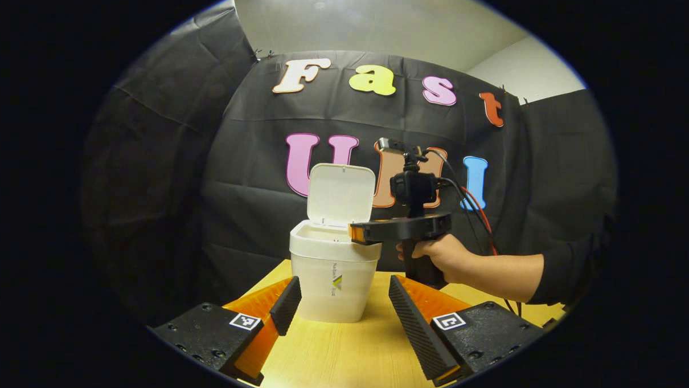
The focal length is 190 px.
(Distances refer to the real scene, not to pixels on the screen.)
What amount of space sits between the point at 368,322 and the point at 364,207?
0.38m

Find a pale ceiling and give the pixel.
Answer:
(381, 26)

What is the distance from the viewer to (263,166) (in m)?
0.72

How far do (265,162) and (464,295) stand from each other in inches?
40.14

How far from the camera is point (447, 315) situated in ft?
0.21

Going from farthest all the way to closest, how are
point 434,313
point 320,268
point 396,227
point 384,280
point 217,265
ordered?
point 217,265, point 384,280, point 320,268, point 396,227, point 434,313

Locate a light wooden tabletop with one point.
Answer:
[336,356]

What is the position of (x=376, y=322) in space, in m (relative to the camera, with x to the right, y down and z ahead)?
(0.084, 0.396, 0.363)

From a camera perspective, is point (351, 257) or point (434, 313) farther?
point (351, 257)

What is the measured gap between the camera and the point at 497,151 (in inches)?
25.11

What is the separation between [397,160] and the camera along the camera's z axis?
66.8 cm

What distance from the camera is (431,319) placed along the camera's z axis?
0.07 m

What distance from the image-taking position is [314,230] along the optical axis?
0.51 m

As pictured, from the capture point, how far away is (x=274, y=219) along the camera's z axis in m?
0.73

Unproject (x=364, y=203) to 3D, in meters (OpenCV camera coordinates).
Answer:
(0.058, 0.030, 0.512)

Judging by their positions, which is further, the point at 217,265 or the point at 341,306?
the point at 217,265

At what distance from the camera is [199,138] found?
0.58 metres

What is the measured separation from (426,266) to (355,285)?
0.19 m

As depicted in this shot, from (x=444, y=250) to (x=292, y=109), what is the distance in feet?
2.67
